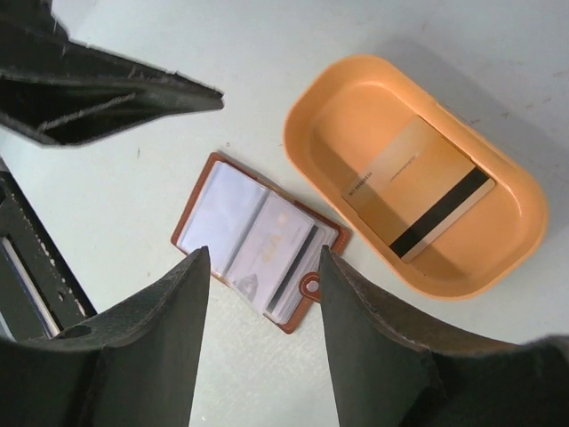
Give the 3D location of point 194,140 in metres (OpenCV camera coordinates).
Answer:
(-0.093, -0.075, 0.391)

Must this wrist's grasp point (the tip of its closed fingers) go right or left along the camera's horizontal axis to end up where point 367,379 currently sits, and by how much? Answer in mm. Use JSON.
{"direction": "right", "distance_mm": 25}

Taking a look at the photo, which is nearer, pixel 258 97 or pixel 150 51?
pixel 258 97

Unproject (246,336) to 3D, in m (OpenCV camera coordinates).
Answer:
(-0.035, 0.114, 0.353)

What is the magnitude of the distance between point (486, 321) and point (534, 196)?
0.308 ft

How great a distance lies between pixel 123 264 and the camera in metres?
0.418

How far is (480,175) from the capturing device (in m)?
0.283

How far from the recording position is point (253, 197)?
1.149 feet

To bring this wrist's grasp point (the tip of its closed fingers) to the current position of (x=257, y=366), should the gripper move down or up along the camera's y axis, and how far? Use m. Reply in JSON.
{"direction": "down", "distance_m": 0.122}

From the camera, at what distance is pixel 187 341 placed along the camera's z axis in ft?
0.338

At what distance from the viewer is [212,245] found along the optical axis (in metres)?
0.365

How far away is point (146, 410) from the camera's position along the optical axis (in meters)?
0.068

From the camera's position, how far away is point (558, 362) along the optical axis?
3.3 cm

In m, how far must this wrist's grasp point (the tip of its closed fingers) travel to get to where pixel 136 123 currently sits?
0.090

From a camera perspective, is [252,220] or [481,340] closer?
[481,340]

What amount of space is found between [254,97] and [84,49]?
0.245m

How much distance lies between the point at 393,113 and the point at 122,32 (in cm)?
33.6

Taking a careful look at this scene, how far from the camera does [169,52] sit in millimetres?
411

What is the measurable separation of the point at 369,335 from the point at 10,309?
0.563m

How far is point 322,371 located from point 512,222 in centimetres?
18.7

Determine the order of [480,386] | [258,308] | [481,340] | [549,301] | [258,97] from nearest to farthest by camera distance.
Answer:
[480,386]
[481,340]
[549,301]
[258,308]
[258,97]

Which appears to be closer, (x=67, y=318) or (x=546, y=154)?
(x=546, y=154)

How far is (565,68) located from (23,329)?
2.020 ft

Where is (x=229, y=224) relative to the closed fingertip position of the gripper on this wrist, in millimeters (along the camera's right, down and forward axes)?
(-43, -7, 209)

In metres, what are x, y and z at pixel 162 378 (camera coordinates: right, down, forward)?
(-0.025, 0.034, 0.078)

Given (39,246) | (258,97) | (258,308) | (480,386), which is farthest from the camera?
(39,246)

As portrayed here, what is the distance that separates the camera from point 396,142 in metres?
0.309
